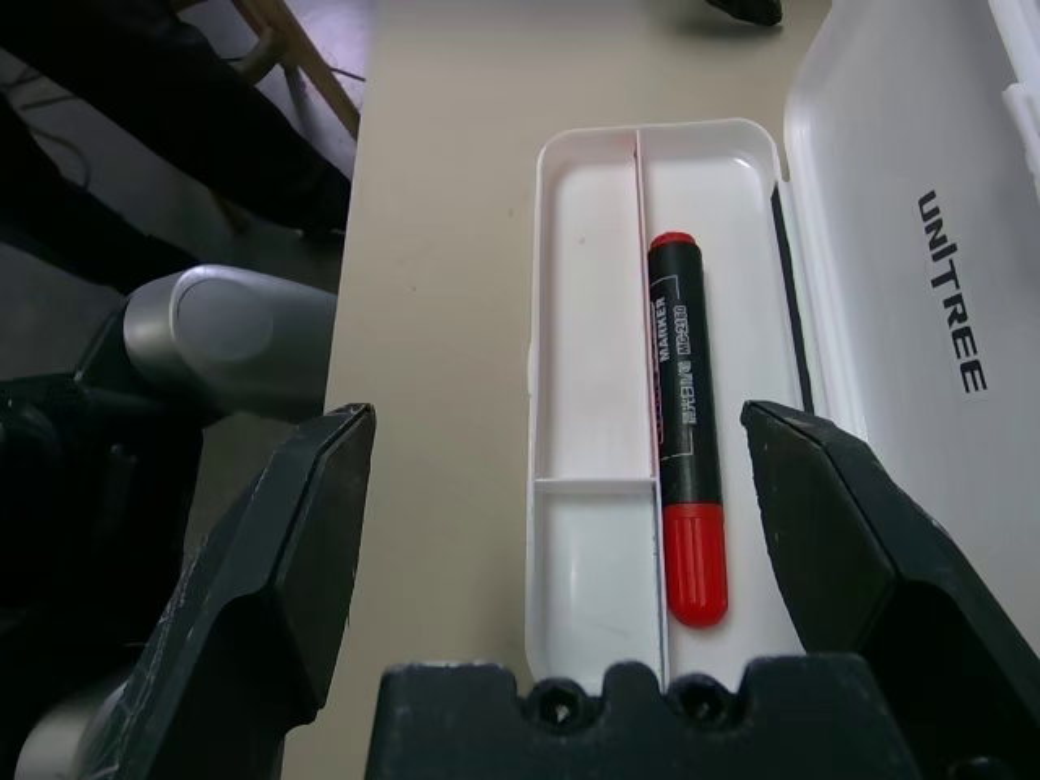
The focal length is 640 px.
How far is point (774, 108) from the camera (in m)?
0.253
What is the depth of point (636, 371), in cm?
21.7
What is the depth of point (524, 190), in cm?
25.7
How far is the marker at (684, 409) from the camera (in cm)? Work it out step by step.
Actual size: about 12.6 cm
Edges: (673, 232), (699, 626)
Apparent size = sqrt((699 - 673)^2 + (626 - 232)^2) = 395 px
Distance from the camera = focal length * actual size / apparent size = 640 * 12.6 / 395 = 20.4 cm
